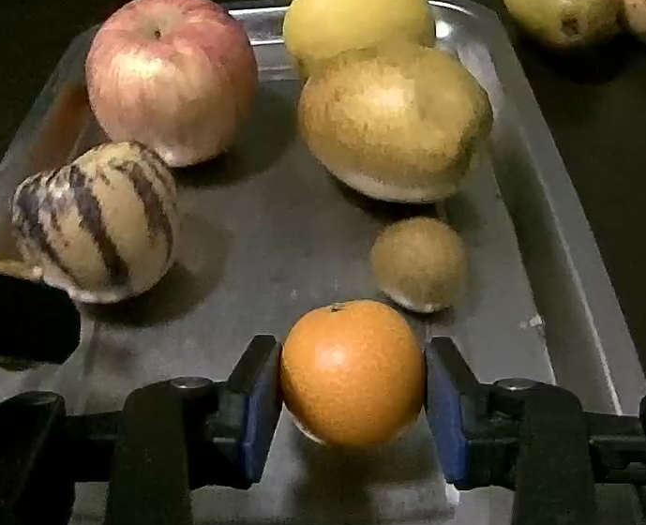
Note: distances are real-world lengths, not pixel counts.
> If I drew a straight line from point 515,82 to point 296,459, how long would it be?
7 inches
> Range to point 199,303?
8 inches
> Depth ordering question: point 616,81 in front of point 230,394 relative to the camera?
no
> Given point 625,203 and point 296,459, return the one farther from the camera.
point 625,203
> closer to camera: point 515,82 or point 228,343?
point 228,343
